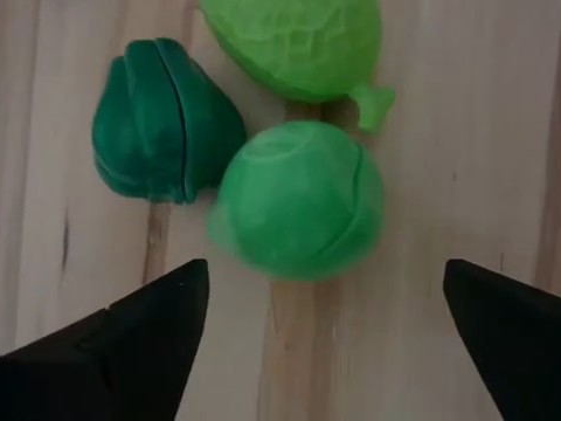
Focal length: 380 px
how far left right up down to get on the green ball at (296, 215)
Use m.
0.010 to the left; 0.022 up
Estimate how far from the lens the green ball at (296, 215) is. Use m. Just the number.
0.098
